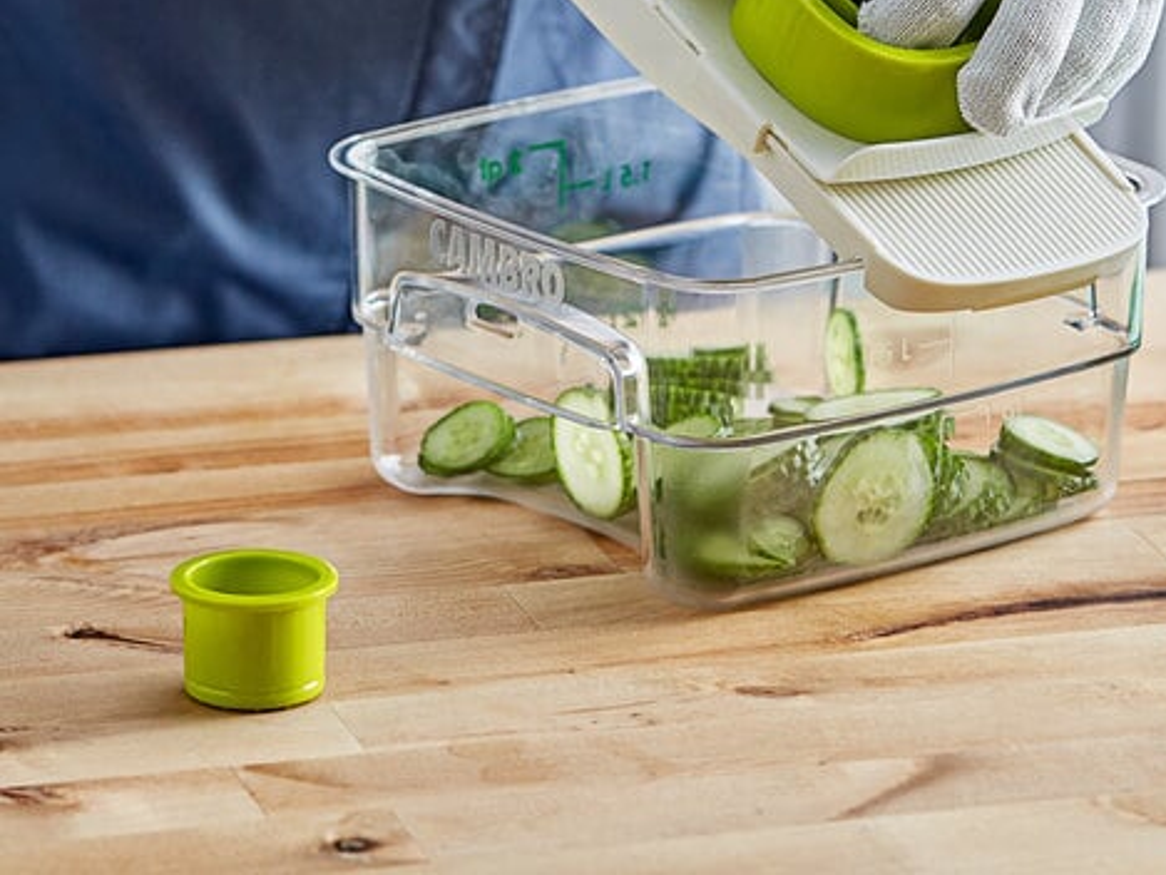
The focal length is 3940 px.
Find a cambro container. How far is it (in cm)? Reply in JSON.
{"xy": [707, 356], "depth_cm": 110.4}
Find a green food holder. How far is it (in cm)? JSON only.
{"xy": [254, 627], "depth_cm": 100.6}
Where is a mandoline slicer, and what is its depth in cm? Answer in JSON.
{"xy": [774, 28], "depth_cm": 104.6}
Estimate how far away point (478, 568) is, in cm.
109.9
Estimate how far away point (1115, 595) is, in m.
1.08
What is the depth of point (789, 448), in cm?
106.0
